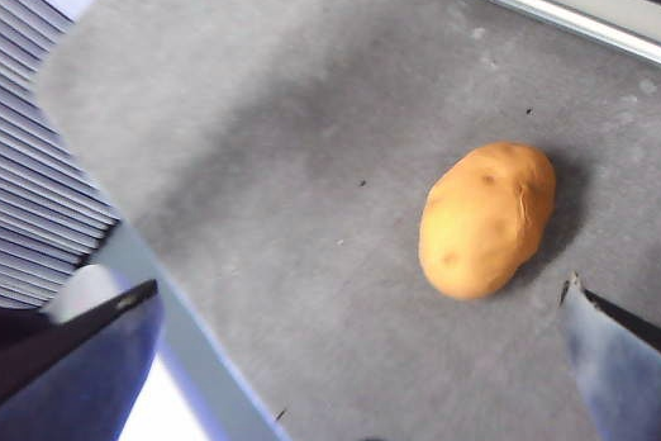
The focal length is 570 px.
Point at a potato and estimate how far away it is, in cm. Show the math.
Position in the image: (486, 212)
Endpoints: (453, 297), (513, 144)
Size in the image = sqrt((513 - 453)^2 + (297 - 144)^2) = 164 px
Physical size: about 9.0 cm
Depth = focal length * physical size / size in the image = 570 * 9.0 / 164 = 31.3 cm
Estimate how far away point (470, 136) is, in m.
0.385
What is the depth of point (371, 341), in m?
0.355
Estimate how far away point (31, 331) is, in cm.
44.7
